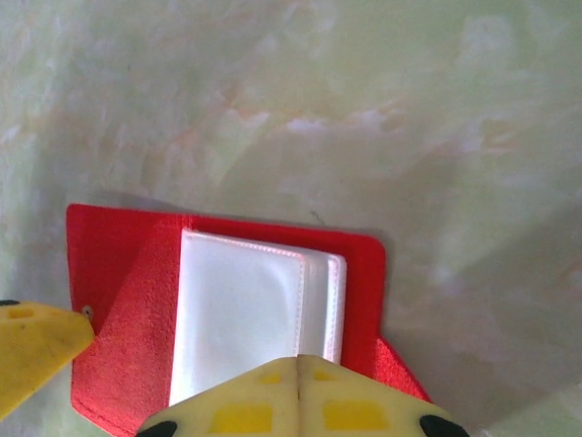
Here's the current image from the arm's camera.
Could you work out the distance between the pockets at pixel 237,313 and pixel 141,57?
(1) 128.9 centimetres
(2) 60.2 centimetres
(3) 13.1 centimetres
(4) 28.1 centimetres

(3) 13.1 centimetres

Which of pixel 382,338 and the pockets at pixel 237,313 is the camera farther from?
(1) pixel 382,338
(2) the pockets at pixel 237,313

(2) the pockets at pixel 237,313

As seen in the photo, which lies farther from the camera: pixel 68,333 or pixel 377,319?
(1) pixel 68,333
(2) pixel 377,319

(1) pixel 68,333

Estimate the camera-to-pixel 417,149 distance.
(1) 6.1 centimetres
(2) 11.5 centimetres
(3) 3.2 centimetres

(2) 11.5 centimetres

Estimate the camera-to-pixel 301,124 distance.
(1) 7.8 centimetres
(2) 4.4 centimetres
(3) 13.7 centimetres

(3) 13.7 centimetres

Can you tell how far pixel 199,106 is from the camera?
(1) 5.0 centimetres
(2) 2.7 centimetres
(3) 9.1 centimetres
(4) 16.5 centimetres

(4) 16.5 centimetres

